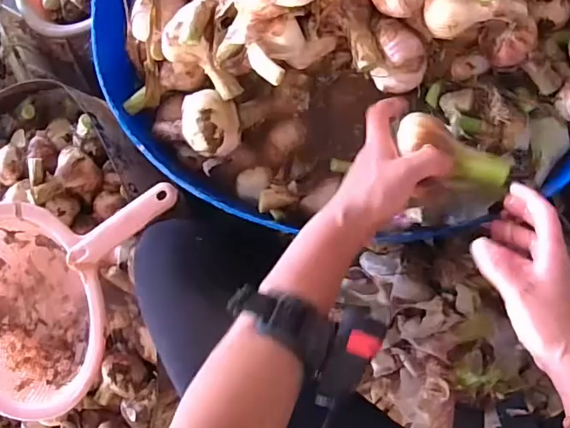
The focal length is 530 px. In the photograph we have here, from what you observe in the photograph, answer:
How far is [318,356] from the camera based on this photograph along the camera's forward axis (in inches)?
14.21

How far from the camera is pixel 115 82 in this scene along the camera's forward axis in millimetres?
559

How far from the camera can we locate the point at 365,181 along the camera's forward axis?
39.6 cm

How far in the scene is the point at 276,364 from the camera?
33.0cm

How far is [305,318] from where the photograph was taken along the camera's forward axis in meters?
0.355

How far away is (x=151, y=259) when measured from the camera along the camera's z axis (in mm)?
484

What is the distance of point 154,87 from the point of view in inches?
22.06

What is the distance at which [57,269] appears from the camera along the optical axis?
0.586 metres
